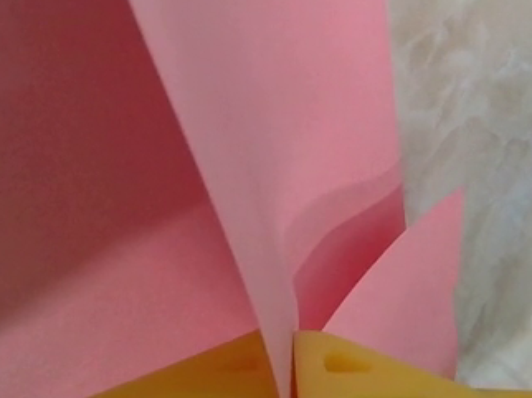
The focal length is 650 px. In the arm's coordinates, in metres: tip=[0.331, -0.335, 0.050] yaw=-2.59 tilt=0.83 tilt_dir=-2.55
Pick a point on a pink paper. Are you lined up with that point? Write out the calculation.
Pink paper: pixel (136, 52)
Where the gripper would land, going straight down: (166, 272)
Offset right in the picture ≈ -0.001 m
Offset up in the picture ≈ 0.040 m
Picture right, in the arm's axes = (cos(yaw), sin(yaw)) = (cos(-2.59), sin(-2.59)) = (-0.852, -0.524)
Picture up, in the arm's axes = (-sin(yaw), cos(yaw)) = (0.524, -0.852)
Move = offset right × picture right + offset up × picture up = -0.001 × (-0.852, -0.524) + 0.040 × (0.524, -0.852) = (0.022, -0.034) m
New position = tip + move = (0.331, -0.335) + (0.022, -0.034) = (0.353, -0.369) m
Distance to move = √(0.022² + (-0.034)²) = 0.040 m
Lined up (within 0.02 m)? 0.040 ≥ 0.02, so no
